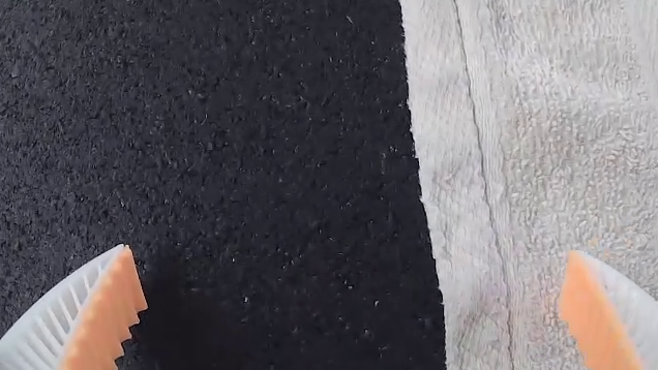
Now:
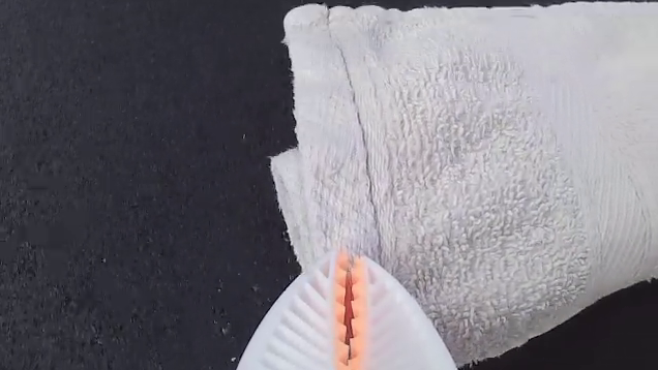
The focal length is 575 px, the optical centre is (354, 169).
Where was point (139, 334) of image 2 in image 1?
out of view
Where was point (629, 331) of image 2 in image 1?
out of view
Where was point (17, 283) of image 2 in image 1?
out of view
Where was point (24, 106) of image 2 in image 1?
out of view
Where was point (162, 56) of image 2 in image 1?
out of view
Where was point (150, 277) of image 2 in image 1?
out of view
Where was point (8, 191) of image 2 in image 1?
out of view
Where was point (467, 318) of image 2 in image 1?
out of view
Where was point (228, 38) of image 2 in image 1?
out of view
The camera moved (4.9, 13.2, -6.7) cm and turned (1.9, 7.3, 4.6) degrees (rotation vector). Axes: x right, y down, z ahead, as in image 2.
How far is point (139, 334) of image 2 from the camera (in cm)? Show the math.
In image 1: out of view, so can't triangulate
Estimated depth ≈ 13.9 cm
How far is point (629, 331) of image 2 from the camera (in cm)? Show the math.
In image 1: out of view, so can't triangulate
Estimated depth ≈ 15.4 cm
